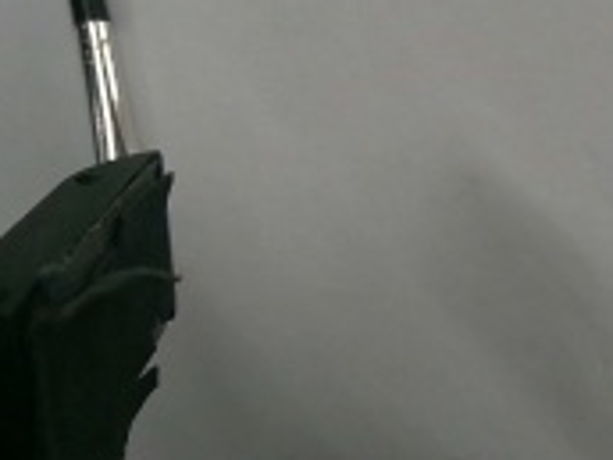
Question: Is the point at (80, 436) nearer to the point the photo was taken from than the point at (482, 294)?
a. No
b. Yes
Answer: b

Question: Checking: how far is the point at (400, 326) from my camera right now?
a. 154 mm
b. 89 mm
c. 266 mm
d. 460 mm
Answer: a

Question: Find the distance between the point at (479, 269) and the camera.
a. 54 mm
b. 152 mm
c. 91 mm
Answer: b

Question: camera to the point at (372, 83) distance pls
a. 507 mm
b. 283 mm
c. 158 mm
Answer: c

